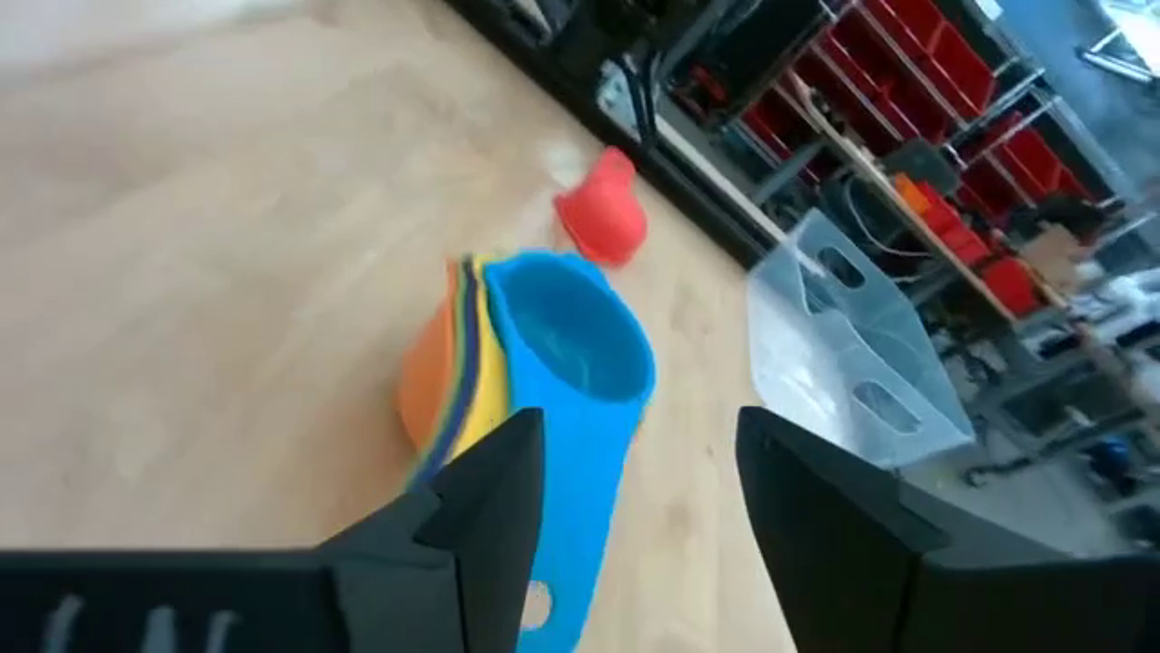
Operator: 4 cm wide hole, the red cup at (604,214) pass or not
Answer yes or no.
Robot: No
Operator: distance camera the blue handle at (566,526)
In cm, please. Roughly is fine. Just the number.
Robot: 16
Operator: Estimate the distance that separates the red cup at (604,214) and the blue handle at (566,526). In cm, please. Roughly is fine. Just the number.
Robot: 24
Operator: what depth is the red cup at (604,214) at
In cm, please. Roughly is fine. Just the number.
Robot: 36
